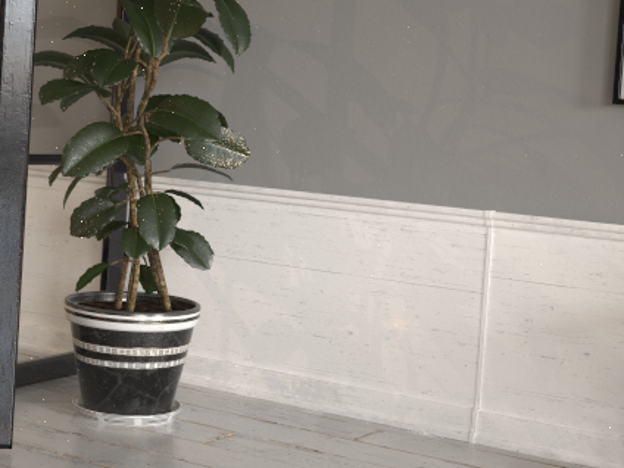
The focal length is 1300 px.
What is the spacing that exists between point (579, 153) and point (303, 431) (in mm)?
988

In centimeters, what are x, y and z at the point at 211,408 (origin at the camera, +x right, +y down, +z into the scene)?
(-28, 47, 355)

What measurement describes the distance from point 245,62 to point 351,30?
35 centimetres

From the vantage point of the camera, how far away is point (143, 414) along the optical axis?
3.31 m

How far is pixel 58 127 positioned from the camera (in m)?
3.65

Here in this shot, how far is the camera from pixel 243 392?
12.3 ft

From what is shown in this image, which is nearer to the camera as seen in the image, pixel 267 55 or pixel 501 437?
pixel 501 437

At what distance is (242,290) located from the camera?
148 inches

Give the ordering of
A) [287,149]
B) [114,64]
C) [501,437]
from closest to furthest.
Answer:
1. [114,64]
2. [501,437]
3. [287,149]

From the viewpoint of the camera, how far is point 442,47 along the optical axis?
342 cm

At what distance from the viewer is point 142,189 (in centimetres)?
340

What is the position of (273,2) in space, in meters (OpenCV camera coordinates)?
(-0.11, -0.66, 3.67)

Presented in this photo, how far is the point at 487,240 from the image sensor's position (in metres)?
3.38

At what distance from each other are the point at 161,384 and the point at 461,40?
1.18 metres

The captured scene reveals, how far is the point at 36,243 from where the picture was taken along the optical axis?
3.62 metres

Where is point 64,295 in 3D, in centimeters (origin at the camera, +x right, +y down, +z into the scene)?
(-72, 18, 375)

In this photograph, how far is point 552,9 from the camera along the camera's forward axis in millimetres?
3273

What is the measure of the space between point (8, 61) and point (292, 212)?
1.07 m

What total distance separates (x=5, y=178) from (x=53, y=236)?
31.9 inches

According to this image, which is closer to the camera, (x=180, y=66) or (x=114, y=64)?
(x=114, y=64)

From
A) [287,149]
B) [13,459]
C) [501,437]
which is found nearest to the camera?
[13,459]

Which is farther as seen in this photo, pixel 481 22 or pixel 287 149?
pixel 287 149

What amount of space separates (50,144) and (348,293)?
36.7 inches
